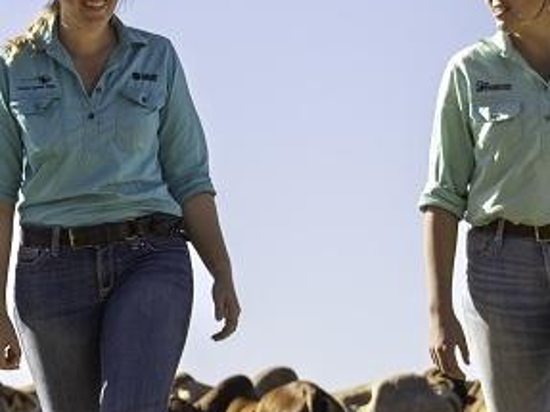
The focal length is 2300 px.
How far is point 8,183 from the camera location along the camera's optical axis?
25.1 ft

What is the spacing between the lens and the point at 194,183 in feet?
25.0

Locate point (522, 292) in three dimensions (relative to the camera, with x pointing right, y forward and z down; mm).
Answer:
(824, 7657, 287)

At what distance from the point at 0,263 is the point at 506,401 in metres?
1.75

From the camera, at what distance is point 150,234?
7.44 metres

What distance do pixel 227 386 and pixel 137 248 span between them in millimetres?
13697

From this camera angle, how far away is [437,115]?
7853mm

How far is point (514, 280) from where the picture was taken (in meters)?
7.67

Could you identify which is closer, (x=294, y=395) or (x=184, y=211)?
(x=184, y=211)

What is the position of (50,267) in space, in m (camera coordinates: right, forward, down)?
(-0.73, 7.46, 0.20)

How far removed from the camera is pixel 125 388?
7.19 metres

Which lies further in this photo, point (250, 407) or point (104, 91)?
point (250, 407)

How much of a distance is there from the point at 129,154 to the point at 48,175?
280 millimetres

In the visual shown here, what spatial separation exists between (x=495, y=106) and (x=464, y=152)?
8.9 inches

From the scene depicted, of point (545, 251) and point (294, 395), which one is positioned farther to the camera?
point (294, 395)

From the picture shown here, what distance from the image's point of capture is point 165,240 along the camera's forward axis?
24.5ft

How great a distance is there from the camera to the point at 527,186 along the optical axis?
24.9ft

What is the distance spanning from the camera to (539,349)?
7708 mm

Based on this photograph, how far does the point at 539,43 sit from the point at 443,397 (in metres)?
13.4

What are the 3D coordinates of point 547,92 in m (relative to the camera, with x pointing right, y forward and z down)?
(0.90, 7.64, -0.37)

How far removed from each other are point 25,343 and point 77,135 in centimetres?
71
